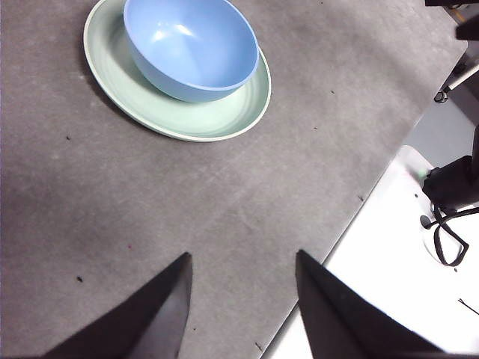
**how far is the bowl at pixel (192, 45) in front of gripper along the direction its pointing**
323 mm.

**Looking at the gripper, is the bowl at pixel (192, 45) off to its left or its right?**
Left.

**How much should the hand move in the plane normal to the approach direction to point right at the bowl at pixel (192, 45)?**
Left 62 mm, up 78 mm.

